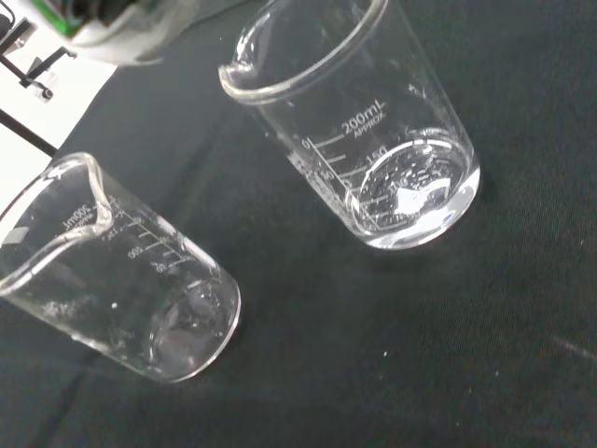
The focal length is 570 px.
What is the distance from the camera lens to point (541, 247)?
20.4 centimetres

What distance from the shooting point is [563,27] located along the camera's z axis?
0.27 meters

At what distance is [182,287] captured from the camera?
249mm

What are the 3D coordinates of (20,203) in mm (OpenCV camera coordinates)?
(-122, -9, 251)

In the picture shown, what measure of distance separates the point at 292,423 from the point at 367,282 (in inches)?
2.51

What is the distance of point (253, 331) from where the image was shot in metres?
0.26

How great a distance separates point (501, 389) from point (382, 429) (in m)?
0.04

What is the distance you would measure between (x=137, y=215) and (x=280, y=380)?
89 millimetres

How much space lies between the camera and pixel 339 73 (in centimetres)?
17.9

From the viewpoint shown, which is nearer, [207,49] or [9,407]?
[9,407]

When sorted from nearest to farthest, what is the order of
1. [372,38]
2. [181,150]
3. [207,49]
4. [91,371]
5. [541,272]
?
[372,38], [541,272], [91,371], [181,150], [207,49]

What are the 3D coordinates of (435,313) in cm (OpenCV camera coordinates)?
(5.0, 3.3, 21.2)

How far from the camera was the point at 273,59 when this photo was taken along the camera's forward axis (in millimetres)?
230

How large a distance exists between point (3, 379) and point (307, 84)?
288 millimetres

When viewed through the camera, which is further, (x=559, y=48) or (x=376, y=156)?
(x=559, y=48)

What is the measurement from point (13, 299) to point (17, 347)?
7.11 inches

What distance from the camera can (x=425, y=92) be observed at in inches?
7.99

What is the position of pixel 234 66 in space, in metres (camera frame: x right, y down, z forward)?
(-0.026, -0.061, 0.220)

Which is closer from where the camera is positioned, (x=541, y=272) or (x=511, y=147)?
(x=541, y=272)

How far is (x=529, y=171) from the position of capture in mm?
228

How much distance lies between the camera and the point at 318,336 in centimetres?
23.6

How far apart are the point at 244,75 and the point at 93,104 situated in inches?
16.25

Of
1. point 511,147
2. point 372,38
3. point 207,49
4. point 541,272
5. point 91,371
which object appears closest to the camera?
point 372,38
